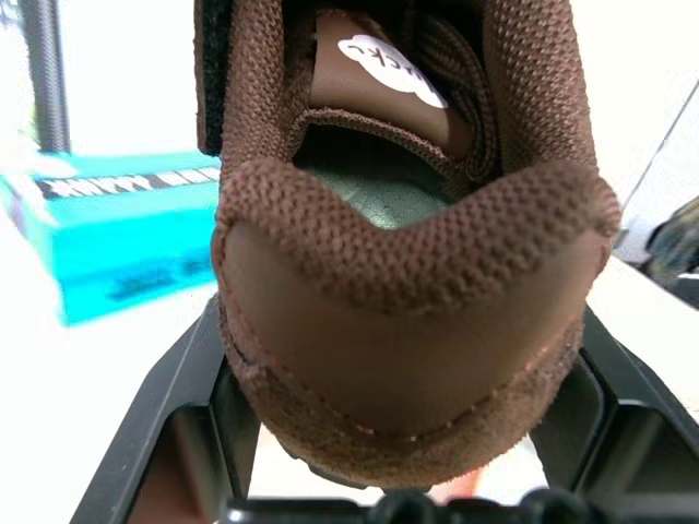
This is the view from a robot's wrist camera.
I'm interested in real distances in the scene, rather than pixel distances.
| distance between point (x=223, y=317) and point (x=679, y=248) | 119.4 centimetres |
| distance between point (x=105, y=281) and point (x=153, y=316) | 5.0 centimetres |
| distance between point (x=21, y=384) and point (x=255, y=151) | 31.2 centimetres |
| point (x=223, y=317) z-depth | 6.8 centimetres |
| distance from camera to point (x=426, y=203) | 8.5 centimetres |
